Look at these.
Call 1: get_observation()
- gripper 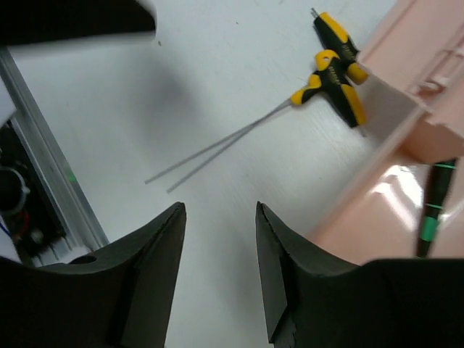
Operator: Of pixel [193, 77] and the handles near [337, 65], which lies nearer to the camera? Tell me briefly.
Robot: The handles near [337, 65], I think.
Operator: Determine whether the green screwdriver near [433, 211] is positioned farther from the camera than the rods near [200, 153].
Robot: Nope
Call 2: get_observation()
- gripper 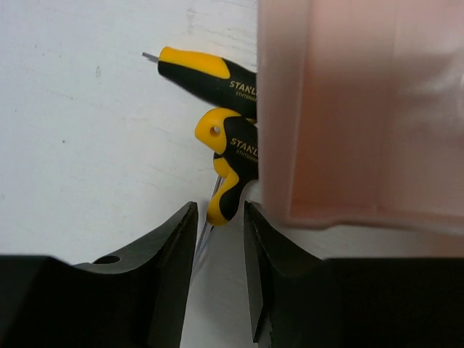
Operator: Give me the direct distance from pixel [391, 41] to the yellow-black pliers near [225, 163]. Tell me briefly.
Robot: roughly 8.8 cm
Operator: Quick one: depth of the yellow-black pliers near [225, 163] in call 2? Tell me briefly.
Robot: Approximately 13.3 cm.
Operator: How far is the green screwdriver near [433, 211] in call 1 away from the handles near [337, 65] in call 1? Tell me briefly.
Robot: Straight line: 15.3 cm.
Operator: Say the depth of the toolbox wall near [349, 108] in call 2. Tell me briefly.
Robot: Approximately 12.7 cm.
